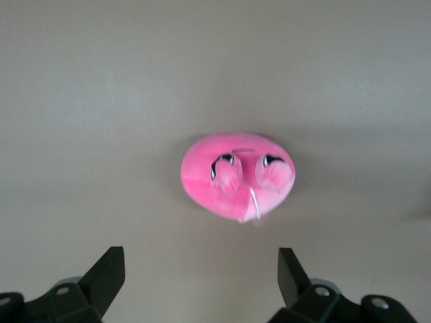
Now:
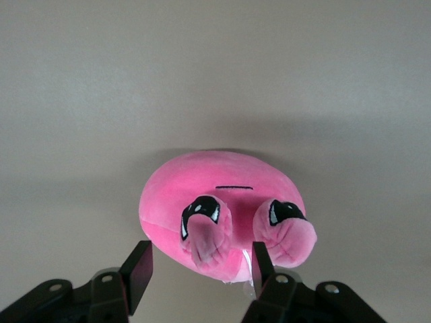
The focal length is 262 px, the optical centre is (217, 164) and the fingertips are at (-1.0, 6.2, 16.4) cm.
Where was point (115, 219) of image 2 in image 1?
[162, 186]
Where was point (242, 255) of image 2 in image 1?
[249, 193]
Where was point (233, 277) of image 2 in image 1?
[245, 212]
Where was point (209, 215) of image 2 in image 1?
[227, 160]
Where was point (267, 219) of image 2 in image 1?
[262, 164]
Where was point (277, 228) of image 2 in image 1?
[267, 167]
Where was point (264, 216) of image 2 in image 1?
[261, 163]
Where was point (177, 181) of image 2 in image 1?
[206, 149]
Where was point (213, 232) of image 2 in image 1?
[229, 170]
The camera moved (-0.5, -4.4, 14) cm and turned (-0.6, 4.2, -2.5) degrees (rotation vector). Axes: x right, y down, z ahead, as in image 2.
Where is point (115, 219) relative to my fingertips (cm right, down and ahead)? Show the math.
Match in image 1: (162, 186)
Lens distortion: small
Corrected for the turn = (162, 186) rotated by (0.6, -4.2, 2.5) degrees = (141, 181)
Disparity in y = 181 − 219 = -38 px
Pixels from centre = 181 − 164 = 17 px
Depth = (focal length × move down − pixels from centre × move ahead) / disparity = (262 × (-4.4) − 17 × 14) / (-38) = (-1152.8 − 238) / (-38) = -1390.8 / (-38) = 36.6 cm
Right of the camera ≈ -14.4 cm
Down from the camera ≈ 7.7 cm
Offset = (right, down, depth) − fingertips = (-14.4, 7.7, 36.6) − (-1.0, 6.2, 16.4) = (-13.4, 1.5, 20.2) cm
Between the fingers? no
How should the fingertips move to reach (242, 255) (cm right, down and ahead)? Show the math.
Match in image 1: (249, 193)
Lens distortion: small
Corrected for the turn = (249, 193) rotated by (0.6, -4.2, 2.5) degrees = (228, 191)
Disparity in y = 191 − 255 = -64 px
Pixels from centre = 191 − 164 = 27 px
Depth = (focal length × move down − pixels from centre × move ahead) / disparity = (262 × (-4.4) − 27 × 14) / (-64) = (-1152.8 − 378) / (-64) = -1530.8 / (-64) = 23.9 cm
Right of the camera = (x − centre x) × depth / focal length = (242 − 217) × 23.9 / 262 = 2.3 cm
Down from the camera = (y − centre y) × depth / focal length = (255 − 164) × 23.9 / 262 = 8.3 cm
Offset = (right, down, depth) − fingertips = (2.3, 8.3, 23.9) − (-1.0, 6.2, 16.4) = (3.3, 2.1, 7.5) cm
Between the fingers? no
